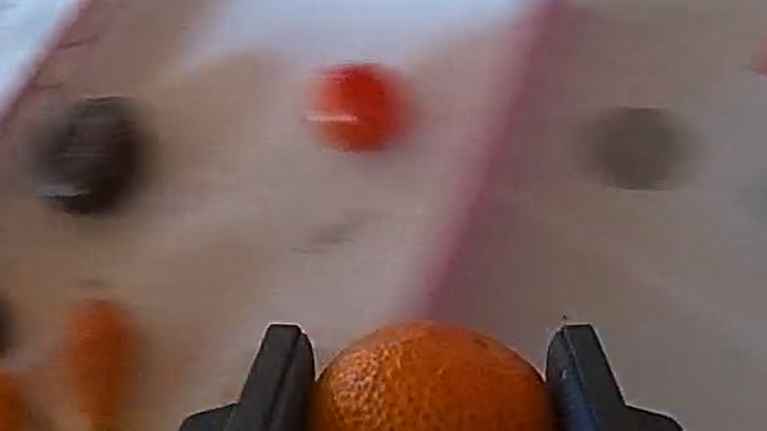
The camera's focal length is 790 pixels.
In reality, the red tomato at x=356, y=106 is 3.0 centimetres wide.
Of the red tomato at x=356, y=106 and the orange at x=433, y=429, the camera is closer to the orange.
The pink-rimmed tray at x=250, y=227 sits 24.5 centimetres from the camera.
